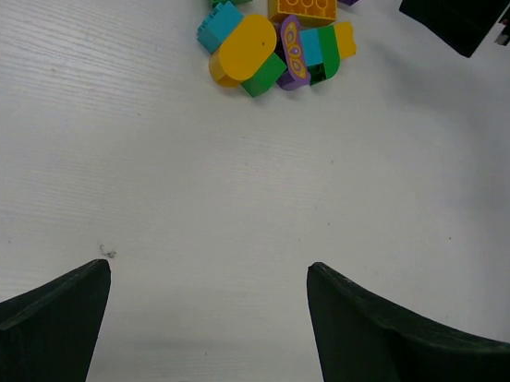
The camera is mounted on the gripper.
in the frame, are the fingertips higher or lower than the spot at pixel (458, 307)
Higher
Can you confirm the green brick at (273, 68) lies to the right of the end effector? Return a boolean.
True
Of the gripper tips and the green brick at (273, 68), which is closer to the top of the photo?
The green brick at (273, 68)
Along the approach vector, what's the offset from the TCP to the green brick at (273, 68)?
234 millimeters
